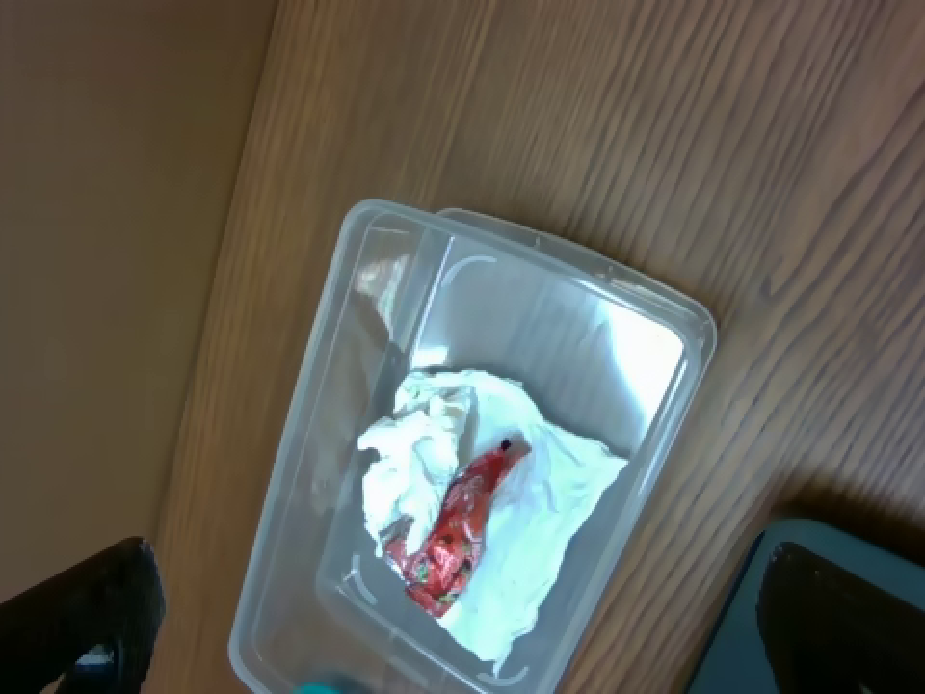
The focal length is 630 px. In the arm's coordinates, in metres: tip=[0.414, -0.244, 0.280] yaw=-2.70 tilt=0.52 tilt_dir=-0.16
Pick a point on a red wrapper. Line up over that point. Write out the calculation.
Red wrapper: at (434, 569)
Going straight down, the gripper lands at: (675, 344)
Error right in the image ≈ -0.139 m
Error up in the image ≈ -0.156 m
Image right, in the arm's axes = (cos(yaw), sin(yaw)) = (cos(-2.70), sin(-2.70)) = (-0.904, -0.427)
Image up, in the arm's axes = (-sin(yaw), cos(yaw)) = (0.427, -0.904)
Move = error right × image right + error up × image up = -0.139 × (-0.904, -0.427) + (-0.156) × (0.427, -0.904) = (0.059, 0.200) m
New position = tip + move = (0.414, -0.244) + (0.059, 0.200) = (0.473, -0.044) m
Distance to move = √(0.059² + 0.200²) = 0.209 m
Already lined up (within 0.02 m)? 0.209 ≥ 0.02, so no
